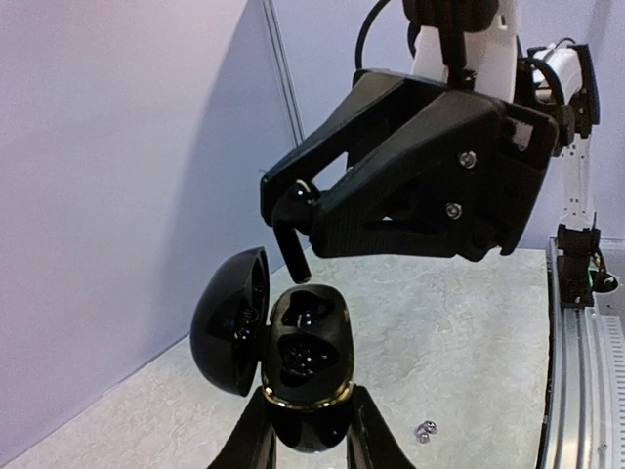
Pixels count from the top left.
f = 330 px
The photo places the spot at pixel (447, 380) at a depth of 42.7 centimetres.
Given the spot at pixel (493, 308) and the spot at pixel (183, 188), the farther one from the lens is the spot at pixel (183, 188).
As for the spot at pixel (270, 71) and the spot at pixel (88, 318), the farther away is the spot at pixel (270, 71).
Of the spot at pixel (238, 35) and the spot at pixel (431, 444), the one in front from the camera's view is the spot at pixel (431, 444).
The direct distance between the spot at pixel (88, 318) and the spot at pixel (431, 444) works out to 62.6 centimetres.
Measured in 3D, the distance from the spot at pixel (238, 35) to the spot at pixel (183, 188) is 48.4 centimetres.
